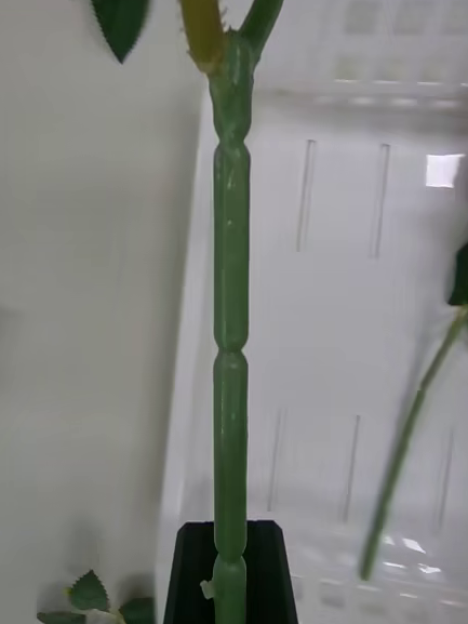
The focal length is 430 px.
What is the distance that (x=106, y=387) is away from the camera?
309 millimetres

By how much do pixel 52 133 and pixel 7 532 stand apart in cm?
30.8

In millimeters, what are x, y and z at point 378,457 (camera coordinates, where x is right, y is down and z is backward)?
(95, 95, -277)

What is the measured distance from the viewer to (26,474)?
1.036ft

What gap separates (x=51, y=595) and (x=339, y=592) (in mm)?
216

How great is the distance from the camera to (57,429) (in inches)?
12.33

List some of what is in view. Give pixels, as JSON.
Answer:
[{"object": "green stem", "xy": [230, 331]}]

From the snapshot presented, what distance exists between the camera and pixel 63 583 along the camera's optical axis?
312mm

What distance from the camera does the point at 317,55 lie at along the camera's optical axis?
0.960 ft

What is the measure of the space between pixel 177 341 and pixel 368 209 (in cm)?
15.7

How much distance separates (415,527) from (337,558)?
5.5cm

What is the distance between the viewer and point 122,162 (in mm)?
310

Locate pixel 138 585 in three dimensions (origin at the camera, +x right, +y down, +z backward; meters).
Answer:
(-0.070, 0.203, -0.305)

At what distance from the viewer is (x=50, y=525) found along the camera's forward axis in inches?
12.34

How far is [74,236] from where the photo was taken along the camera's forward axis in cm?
31.4

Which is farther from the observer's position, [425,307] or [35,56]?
[35,56]
